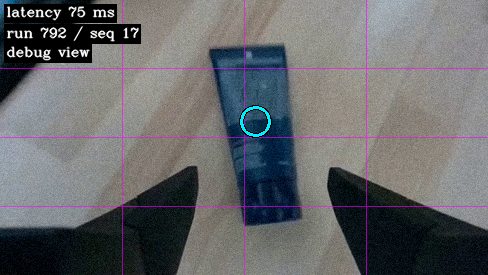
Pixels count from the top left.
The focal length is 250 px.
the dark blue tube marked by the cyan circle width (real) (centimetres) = 3.4
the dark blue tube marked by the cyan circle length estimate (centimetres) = 9.4
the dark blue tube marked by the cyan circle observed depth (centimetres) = 12.8
